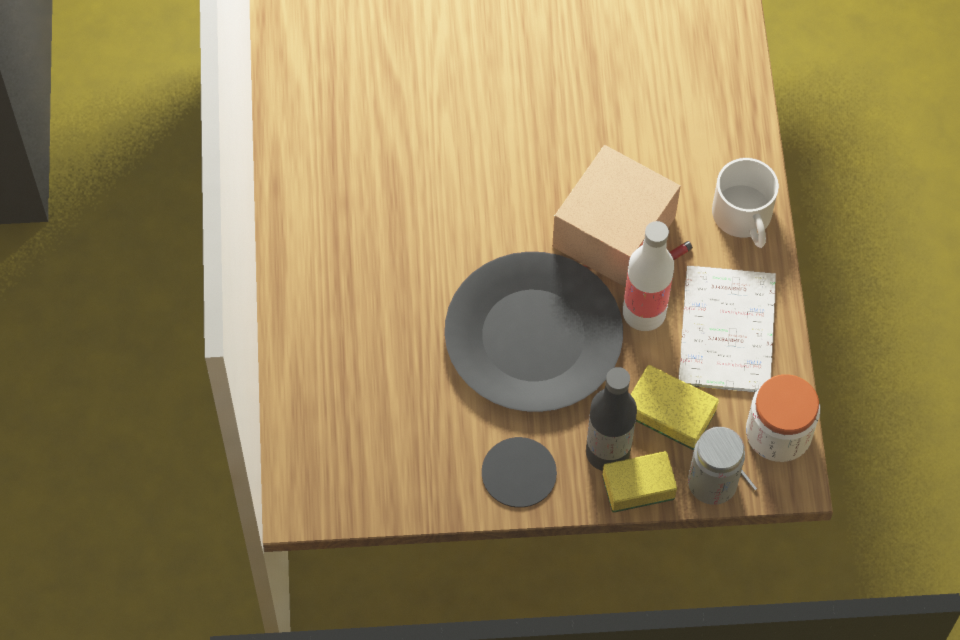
(1) camera to the surface at <589, 456> distance pls
Roughly is fine.
Solution: about 3.2 m
(2) how far away is the box at <613, 213> from the camera in this shot
Roughly is fine.
Solution: about 3.3 m
(3) Which is nearer in depth, the jar at <783, 418> or the surface at <778, 632>?
Solution: the surface at <778, 632>
(4) Please tell me the depth of the mug at <745, 199> as seen from the camera. Roughly is fine.
Solution: about 3.4 m
(5) How far off is the plate at <533, 331> from whoever took this picture? Roughly is fine.
Solution: about 3.3 m
(6) How far off is the surface at <614, 539> from whoever took this picture? Roughly is fine.
Solution: about 3.8 m
(7) What's the camera's distance to the surface at <630, 159>? Roughly is fine.
Solution: about 3.3 m
